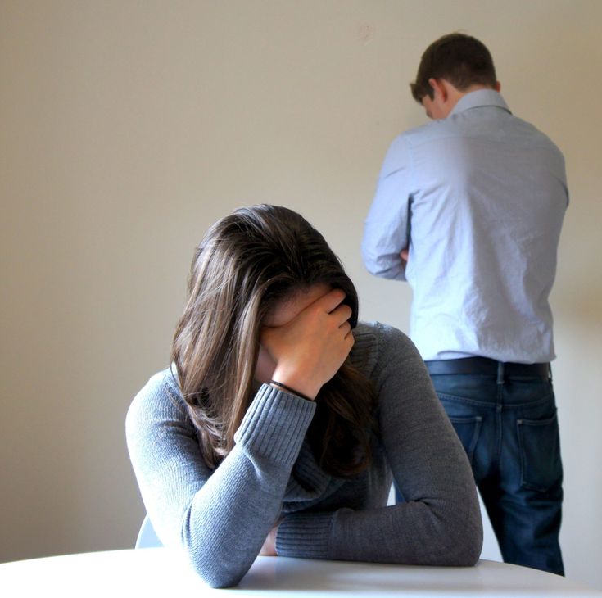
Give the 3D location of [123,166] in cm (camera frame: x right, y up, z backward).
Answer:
(-52, 39, -218)

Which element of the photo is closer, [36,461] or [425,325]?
[425,325]

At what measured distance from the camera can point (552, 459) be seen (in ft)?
5.58

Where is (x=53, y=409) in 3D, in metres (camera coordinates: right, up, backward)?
(-0.71, -0.32, -2.14)

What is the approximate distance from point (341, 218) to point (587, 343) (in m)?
0.83

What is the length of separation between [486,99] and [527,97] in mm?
497

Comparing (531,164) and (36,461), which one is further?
(36,461)

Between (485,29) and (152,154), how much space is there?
1079 millimetres

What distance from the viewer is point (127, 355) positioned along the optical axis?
2166 millimetres

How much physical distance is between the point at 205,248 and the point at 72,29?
141cm

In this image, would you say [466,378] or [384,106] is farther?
[384,106]

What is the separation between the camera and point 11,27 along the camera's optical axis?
2141 mm

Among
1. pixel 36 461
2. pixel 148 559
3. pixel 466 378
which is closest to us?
pixel 148 559

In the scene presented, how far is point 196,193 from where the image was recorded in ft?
7.23

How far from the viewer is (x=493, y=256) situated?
1.71 m

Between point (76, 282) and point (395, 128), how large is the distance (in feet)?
3.45

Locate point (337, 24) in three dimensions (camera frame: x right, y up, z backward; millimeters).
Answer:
(109, 832, -2256)

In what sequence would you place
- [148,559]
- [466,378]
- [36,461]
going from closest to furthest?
[148,559]
[466,378]
[36,461]

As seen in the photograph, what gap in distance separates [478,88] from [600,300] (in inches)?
30.3

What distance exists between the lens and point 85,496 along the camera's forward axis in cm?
215

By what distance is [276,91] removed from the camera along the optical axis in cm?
224

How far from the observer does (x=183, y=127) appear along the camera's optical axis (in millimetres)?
2207

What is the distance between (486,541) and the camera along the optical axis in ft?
7.39
